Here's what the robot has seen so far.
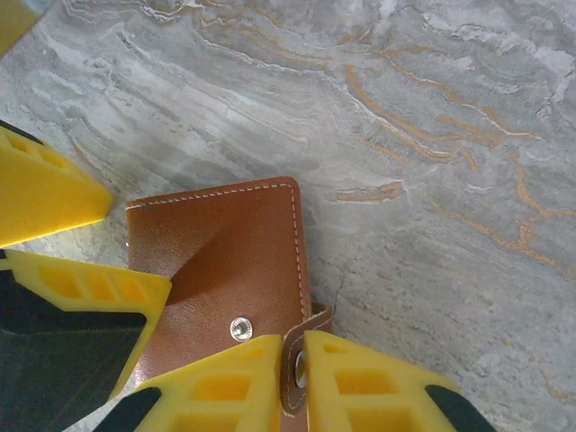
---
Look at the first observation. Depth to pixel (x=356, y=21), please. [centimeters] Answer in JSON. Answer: {"estimate_cm": 13.5}
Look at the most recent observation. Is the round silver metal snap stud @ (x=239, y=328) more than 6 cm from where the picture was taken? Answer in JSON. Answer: {"estimate": true}
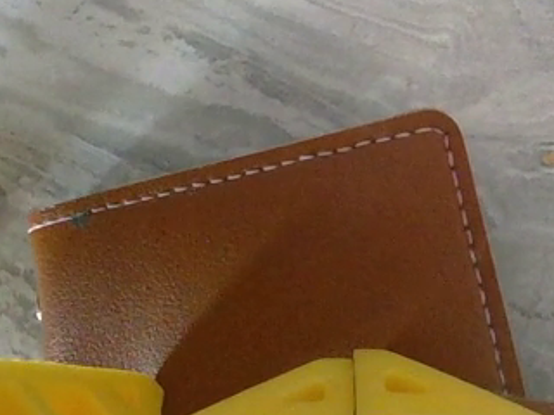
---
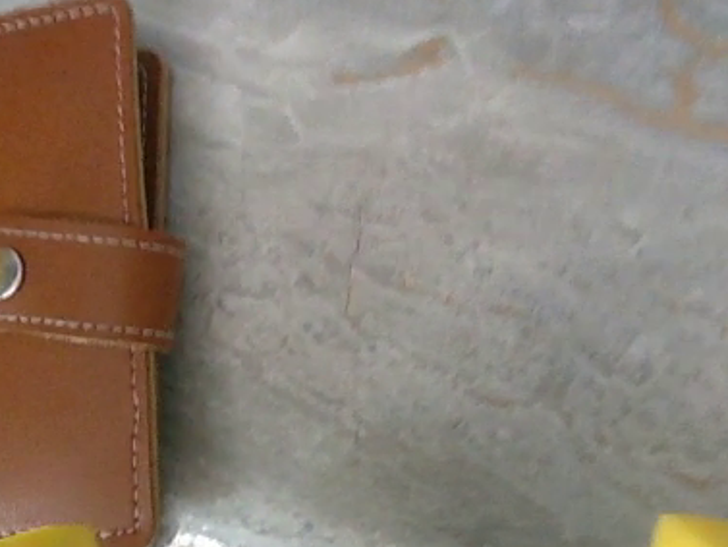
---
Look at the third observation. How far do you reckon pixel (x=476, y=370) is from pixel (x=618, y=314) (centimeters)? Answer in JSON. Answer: {"estimate_cm": 2.7}
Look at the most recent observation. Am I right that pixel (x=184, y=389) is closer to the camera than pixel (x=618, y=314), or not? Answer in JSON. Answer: {"estimate": false}
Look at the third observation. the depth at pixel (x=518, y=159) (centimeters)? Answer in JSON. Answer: {"estimate_cm": 13.8}
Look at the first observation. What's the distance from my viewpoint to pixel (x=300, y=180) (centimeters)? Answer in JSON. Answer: {"estimate_cm": 13.9}
